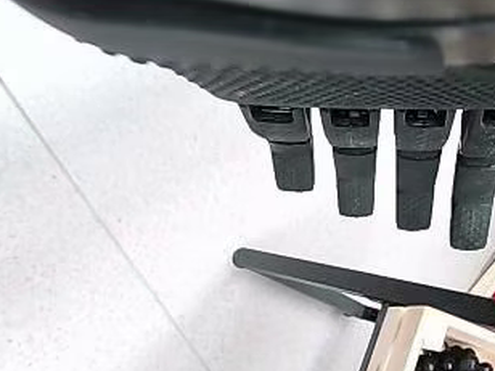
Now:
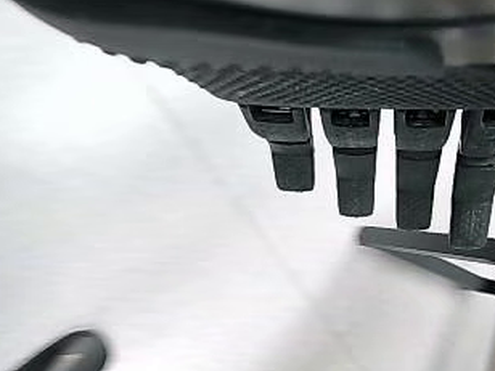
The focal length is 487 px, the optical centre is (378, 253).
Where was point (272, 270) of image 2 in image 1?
[131, 290]
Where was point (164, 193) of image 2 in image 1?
[6, 198]
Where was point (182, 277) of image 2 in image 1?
[19, 293]
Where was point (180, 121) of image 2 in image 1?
[34, 121]
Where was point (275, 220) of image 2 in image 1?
[140, 237]
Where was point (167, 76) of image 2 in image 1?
[23, 71]
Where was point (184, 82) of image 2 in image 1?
[42, 80]
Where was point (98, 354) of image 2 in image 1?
out of view
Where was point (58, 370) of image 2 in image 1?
out of view
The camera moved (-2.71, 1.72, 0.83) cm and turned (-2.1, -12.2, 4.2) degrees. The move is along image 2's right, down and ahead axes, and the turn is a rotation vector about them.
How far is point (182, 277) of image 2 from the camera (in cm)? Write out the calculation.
In image 1: (19, 293)
Lens distortion: small
Corrected for the turn = (19, 293) rotated by (2.1, 12.2, -4.2) degrees = (163, 291)
Disparity in x = 163 - 182 = -19 px
Pixels from centre = 163 - 378 = -215 px
Depth = (focal length * move right - pixels from centre * move ahead) / disparity = (487 * (-2.71) - (-215) * 0.83) / (-19) = (-1319.77 - (-178.45)) / (-19) = -1141.32 / (-19) = 60.1 cm
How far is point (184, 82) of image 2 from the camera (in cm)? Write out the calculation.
In image 1: (42, 80)
Lens distortion: small
Corrected for the turn = (42, 80) rotated by (2.1, 12.2, -4.2) degrees = (164, 100)
Disparity in x = 164 - 184 = -20 px
Pixels from centre = 164 - 378 = -214 px
Depth = (focal length * move right - pixels from centre * move ahead) / disparity = (487 * (-2.71) - (-214) * 0.83) / (-20) = (-1319.77 - (-177.62)) / (-20) = -1142.15 / (-20) = 57.1 cm
